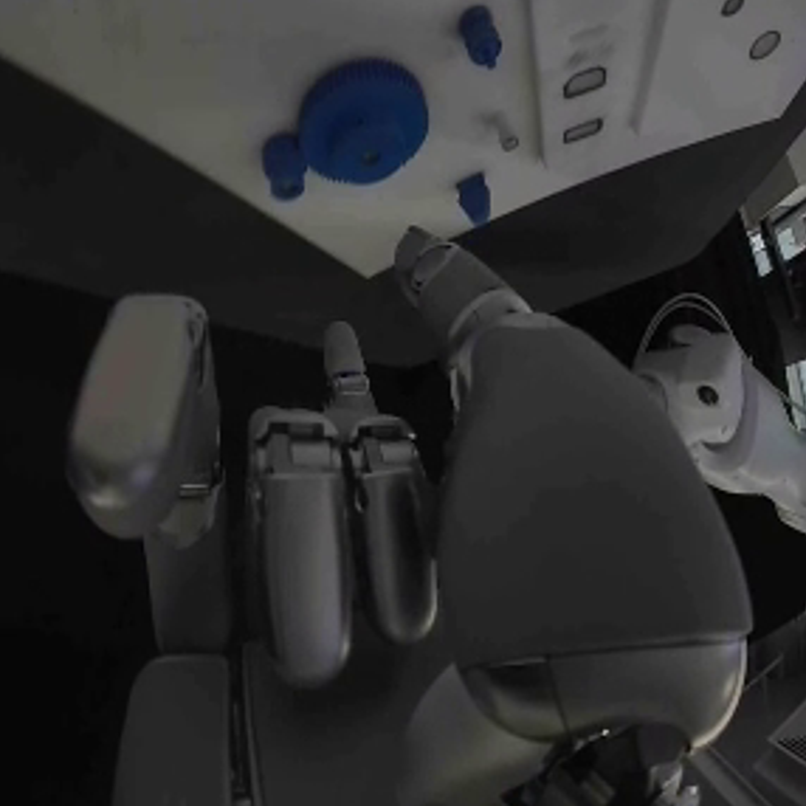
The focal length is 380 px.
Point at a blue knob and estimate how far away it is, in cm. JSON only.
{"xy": [480, 35], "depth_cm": 12.4}
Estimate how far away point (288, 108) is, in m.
0.144
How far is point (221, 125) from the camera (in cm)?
13.7
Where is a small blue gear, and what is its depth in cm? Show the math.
Location: (362, 119)
Endpoints: (363, 60), (363, 184)
Size in pixels = 184 - 60 = 124 px
True size ~ 4.9 cm
Depth = focal length * true size / size in pixels = 380 * 4.9 / 124 = 15.0 cm
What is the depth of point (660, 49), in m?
0.144
